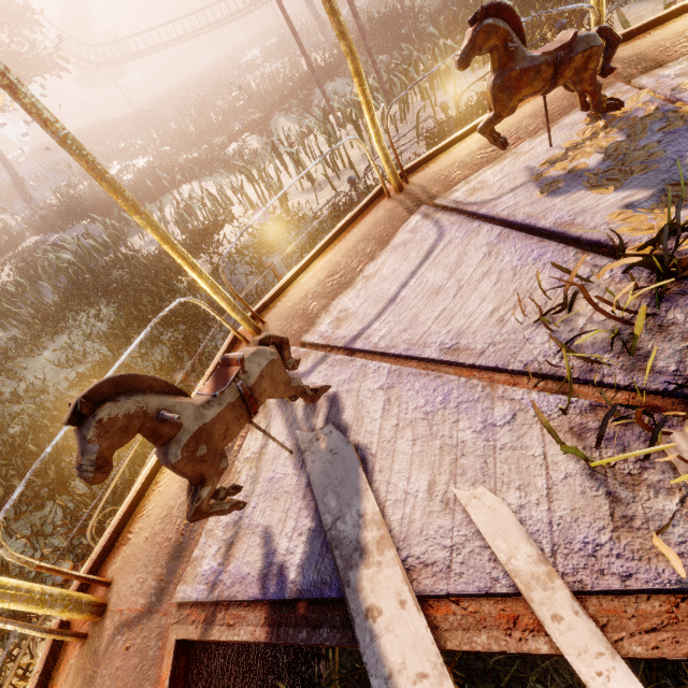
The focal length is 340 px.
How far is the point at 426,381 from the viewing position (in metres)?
1.79

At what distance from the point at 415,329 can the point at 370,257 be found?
109 cm

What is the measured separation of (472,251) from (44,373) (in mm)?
9621

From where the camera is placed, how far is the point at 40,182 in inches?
1152

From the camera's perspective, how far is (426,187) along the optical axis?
3123 millimetres

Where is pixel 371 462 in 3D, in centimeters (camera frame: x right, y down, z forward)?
(13, 58, 167)

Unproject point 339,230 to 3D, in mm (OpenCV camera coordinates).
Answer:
(-46, -1080, 3275)

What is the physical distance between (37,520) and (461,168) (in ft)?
19.9

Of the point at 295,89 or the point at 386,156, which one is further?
the point at 295,89

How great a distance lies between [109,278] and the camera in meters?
10.3

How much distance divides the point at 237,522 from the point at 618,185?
2.89 metres

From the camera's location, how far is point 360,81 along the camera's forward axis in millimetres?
2689

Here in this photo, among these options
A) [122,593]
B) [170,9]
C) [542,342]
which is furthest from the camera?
[170,9]

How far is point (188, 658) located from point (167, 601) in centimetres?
27

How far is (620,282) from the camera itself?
161 cm

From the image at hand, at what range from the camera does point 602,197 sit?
6.69ft

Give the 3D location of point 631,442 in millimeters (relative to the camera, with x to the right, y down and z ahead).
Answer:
(1001, 342, 1197)

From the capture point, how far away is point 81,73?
43.5 m

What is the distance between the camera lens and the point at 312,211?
734cm

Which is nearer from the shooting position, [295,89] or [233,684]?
[233,684]

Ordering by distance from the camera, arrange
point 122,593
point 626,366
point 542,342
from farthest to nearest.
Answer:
point 122,593
point 542,342
point 626,366

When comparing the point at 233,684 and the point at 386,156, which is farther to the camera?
the point at 386,156

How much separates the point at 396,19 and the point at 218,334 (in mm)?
21506
